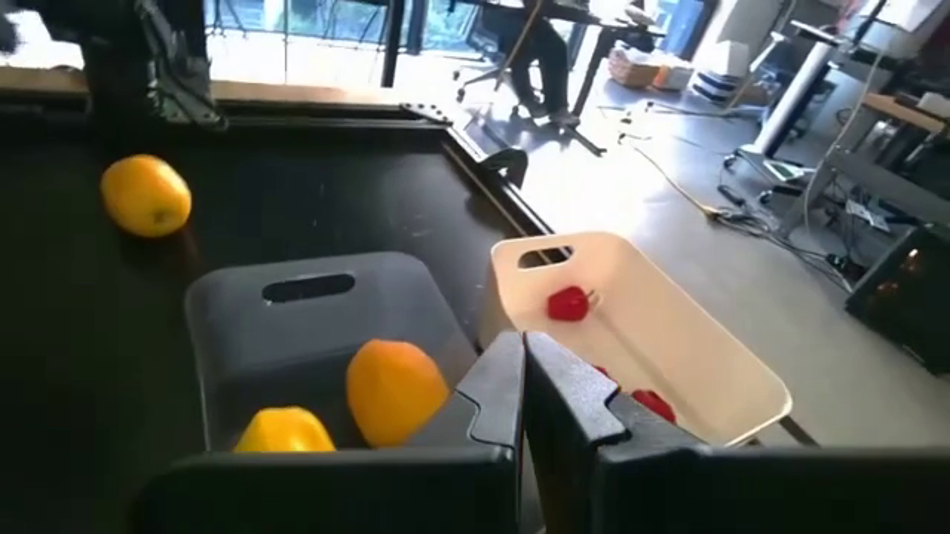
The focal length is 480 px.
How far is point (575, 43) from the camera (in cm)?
332.8
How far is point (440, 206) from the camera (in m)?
0.54
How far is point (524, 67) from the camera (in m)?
3.18
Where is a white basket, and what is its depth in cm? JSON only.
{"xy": [647, 334], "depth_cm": 40.4}
